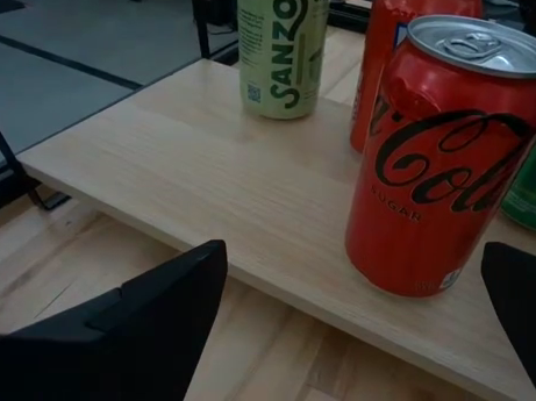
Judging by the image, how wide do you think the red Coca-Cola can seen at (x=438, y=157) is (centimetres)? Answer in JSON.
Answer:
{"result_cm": 5.9}
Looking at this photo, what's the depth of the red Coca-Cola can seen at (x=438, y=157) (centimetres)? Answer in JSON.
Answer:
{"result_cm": 13.4}
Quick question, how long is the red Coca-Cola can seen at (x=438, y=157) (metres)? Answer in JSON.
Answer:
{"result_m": 0.129}
